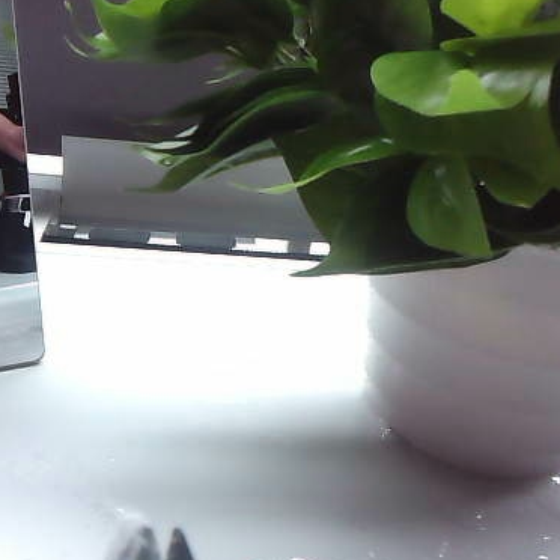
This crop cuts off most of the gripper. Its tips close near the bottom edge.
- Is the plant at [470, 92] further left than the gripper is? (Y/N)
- N
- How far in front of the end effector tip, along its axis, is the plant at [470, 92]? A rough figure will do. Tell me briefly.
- About 122 mm along the axis.
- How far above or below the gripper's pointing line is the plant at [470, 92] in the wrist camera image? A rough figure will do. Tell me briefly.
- 34 mm up.
